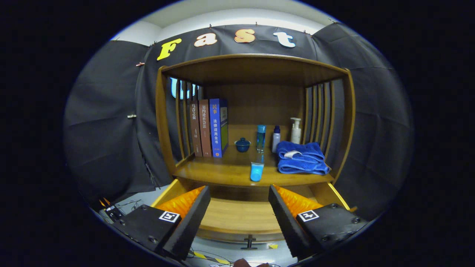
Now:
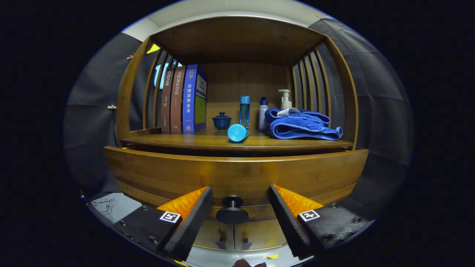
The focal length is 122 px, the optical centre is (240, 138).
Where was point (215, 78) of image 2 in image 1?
[234, 101]
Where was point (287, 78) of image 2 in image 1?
[300, 98]
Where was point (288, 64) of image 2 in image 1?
[302, 85]
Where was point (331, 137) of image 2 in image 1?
[320, 172]
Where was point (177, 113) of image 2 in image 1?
[207, 143]
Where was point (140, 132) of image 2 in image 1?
[182, 164]
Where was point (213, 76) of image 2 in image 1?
[232, 100]
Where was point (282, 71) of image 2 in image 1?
[297, 91]
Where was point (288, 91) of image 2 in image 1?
[299, 120]
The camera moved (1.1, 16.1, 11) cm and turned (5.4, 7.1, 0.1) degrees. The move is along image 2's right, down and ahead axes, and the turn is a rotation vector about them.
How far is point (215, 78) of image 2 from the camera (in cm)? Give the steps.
Match in image 1: (234, 101)
Lens distortion: too large to triangulate
Depth: about 49.0 cm
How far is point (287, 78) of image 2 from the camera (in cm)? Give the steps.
Match in image 1: (300, 98)
Lens distortion: too large to triangulate
Depth: about 49.0 cm
